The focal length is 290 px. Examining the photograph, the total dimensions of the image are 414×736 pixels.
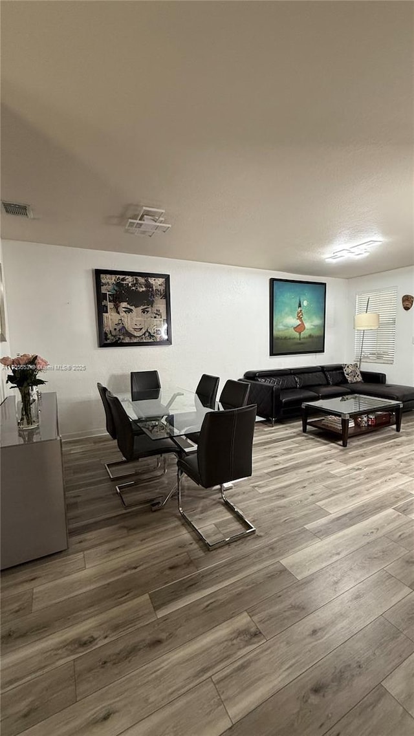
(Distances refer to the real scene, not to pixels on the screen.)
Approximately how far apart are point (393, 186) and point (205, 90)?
6.17 ft

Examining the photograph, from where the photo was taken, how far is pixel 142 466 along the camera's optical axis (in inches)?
130

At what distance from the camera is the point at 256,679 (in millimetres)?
1229

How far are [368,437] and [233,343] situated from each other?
255cm

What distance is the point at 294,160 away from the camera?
207 centimetres

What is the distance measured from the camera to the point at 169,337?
464 cm

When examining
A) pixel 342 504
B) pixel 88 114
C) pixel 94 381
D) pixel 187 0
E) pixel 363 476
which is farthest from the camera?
pixel 94 381

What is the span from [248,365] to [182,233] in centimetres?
273

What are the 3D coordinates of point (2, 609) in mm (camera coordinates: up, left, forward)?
(-1296, 1098, 1577)

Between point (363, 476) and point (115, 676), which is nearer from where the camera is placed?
point (115, 676)

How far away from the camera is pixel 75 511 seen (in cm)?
246

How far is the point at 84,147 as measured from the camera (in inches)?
74.5

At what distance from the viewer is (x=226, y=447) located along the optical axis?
2.05 m

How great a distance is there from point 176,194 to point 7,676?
3138 millimetres

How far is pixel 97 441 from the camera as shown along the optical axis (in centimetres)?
404

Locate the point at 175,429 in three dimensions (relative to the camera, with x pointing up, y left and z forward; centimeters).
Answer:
(-51, 26, 243)

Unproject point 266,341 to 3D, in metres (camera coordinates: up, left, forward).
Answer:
(0.50, -1.14, 5.62)

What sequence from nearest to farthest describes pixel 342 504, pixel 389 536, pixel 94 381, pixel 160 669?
pixel 160 669 < pixel 389 536 < pixel 342 504 < pixel 94 381

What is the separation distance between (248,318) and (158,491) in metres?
3.52

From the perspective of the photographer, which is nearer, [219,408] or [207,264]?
[219,408]

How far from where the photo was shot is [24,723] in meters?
1.11

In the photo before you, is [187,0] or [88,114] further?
[88,114]

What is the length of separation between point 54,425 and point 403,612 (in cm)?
240
